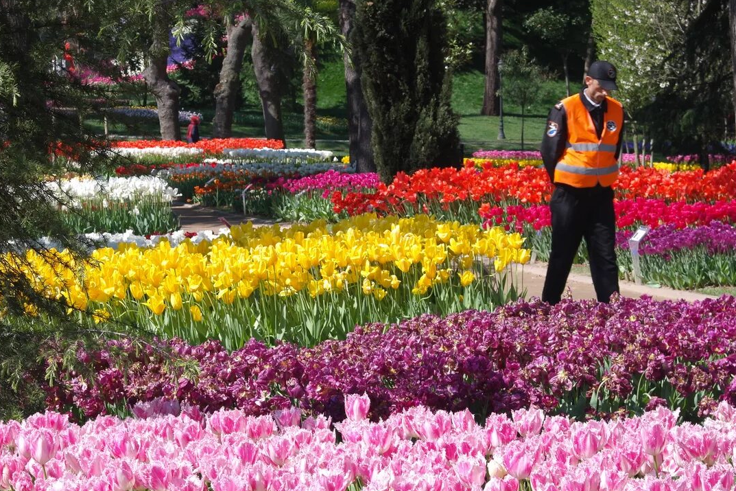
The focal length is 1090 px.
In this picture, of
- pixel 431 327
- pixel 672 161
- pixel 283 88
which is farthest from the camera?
pixel 283 88

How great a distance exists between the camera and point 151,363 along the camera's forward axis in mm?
4952

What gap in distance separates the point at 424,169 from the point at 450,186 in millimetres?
2779

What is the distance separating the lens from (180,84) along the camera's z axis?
167 feet

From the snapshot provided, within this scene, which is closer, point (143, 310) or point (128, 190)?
point (143, 310)

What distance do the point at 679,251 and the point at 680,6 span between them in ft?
66.0

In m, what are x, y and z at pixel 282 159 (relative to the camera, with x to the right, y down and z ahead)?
(-1.82, -1.82, 23.15)

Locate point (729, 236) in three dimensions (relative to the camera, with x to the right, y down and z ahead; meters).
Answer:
(2.95, -0.07, 8.95)

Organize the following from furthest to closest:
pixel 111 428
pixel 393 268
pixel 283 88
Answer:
pixel 283 88, pixel 393 268, pixel 111 428

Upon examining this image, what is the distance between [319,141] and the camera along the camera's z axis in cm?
4104

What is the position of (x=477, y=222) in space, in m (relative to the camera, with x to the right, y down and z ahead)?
(1.20, -0.25, 12.06)

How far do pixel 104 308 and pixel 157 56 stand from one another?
2448mm

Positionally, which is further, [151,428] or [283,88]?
[283,88]

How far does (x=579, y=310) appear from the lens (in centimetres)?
598

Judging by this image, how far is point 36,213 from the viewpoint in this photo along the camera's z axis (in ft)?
13.2

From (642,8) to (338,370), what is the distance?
26391 millimetres

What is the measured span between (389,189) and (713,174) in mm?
3755

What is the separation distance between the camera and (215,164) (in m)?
21.6

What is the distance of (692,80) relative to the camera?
15.3 meters

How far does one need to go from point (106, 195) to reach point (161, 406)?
9993 millimetres

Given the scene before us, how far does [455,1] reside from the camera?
4816 centimetres

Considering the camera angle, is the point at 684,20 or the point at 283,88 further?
the point at 283,88

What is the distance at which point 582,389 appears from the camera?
4.71 m
